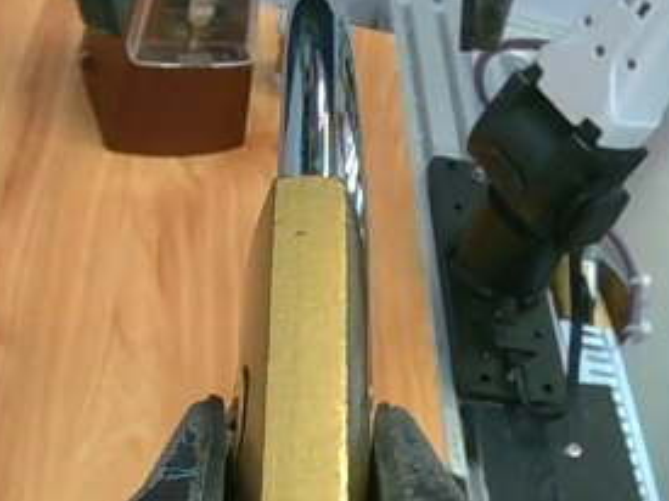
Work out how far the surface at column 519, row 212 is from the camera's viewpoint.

The distance between the lens and the surface at column 519, row 212 is 60.1 cm.

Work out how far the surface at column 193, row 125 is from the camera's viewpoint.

The distance between the lens and the surface at column 193, row 125 is 66.2 cm.

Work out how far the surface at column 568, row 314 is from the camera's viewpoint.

The distance between the lens and the surface at column 568, row 314 is 68.5 cm.

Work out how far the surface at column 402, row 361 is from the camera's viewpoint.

The distance between the lens and the surface at column 402, row 361 is 61.7 cm.

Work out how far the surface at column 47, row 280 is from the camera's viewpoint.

The distance between the lens and the surface at column 47, row 280 is 57.7 cm.

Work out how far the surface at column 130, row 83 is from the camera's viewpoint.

The distance between the lens and the surface at column 130, row 83 is 63.0 cm.

